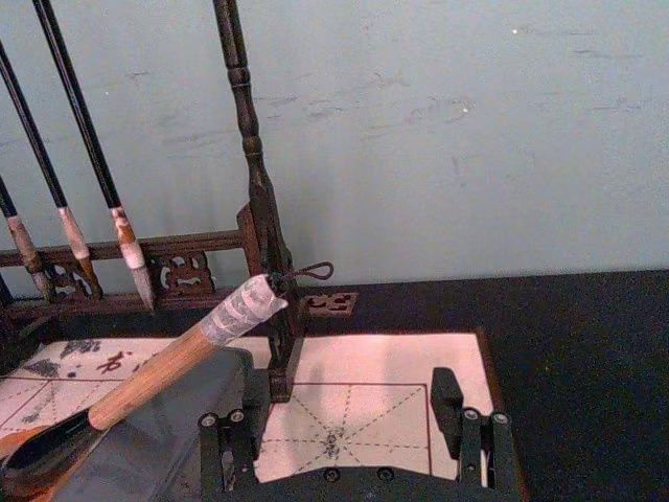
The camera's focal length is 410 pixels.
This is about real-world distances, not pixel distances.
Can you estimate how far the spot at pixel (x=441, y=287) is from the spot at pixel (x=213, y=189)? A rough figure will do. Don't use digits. two hundred thirty-seven millimetres
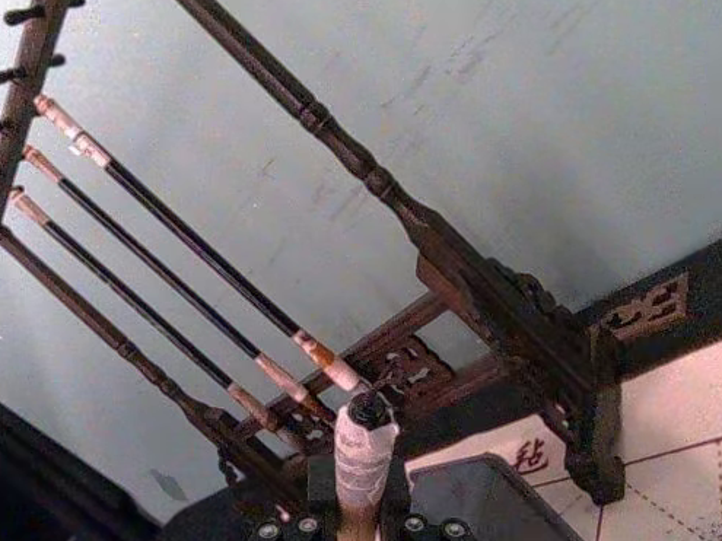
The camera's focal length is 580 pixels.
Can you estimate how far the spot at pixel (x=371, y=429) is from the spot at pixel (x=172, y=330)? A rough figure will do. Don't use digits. two hundred sixty-seven millimetres
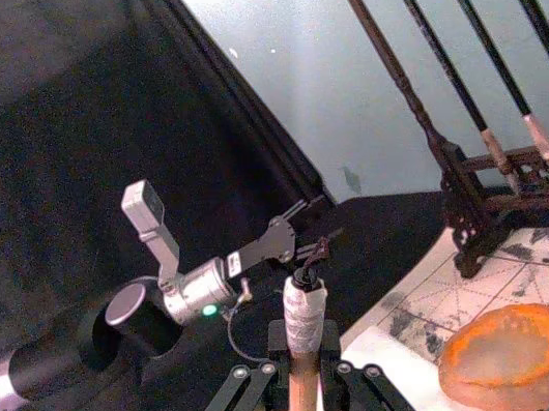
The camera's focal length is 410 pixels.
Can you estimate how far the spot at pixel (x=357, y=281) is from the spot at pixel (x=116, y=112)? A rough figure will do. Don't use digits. seven hundred thirty millimetres
